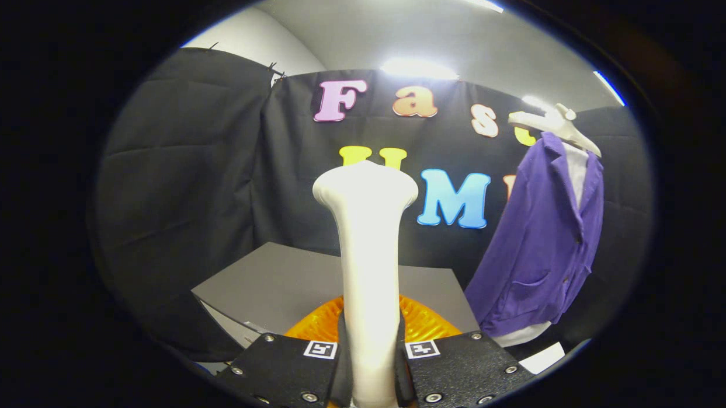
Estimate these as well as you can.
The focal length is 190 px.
**Question:** For my depth test, please say which of the grey table near x=284, y=281 and the white garment steamer near x=367, y=247 is the farther object.
**Answer:** the grey table

**Question:** For my depth test, please say which of the spot at pixel x=392, y=334 and the spot at pixel x=214, y=225 is the farther object.
**Answer:** the spot at pixel x=214, y=225

**Question:** For my depth test, please say which of the spot at pixel x=214, y=265 and the spot at pixel x=492, y=136 is the farther object.
**Answer:** the spot at pixel x=492, y=136

**Question:** For my depth test, please say which of the spot at pixel x=445, y=331 and the spot at pixel x=232, y=208 is the farther object.
**Answer:** the spot at pixel x=232, y=208

